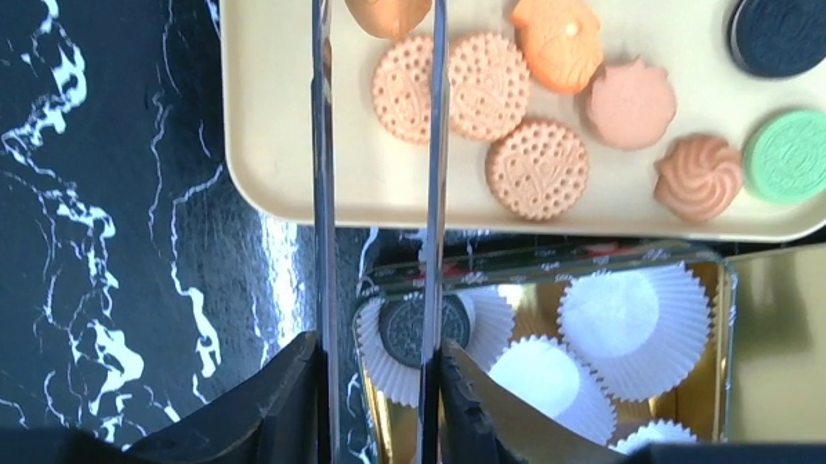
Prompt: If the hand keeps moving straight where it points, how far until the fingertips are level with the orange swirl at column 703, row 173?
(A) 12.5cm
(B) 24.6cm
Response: (A) 12.5cm

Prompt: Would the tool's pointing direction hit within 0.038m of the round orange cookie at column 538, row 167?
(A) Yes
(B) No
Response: (B) No

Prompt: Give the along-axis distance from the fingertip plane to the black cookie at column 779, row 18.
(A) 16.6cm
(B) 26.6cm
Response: (A) 16.6cm

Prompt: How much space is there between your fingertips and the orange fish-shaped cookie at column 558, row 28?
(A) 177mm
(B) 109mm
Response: (A) 177mm

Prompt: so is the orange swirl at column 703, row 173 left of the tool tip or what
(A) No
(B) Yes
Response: (A) No

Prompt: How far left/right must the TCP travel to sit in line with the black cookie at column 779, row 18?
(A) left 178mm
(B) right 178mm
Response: (B) right 178mm

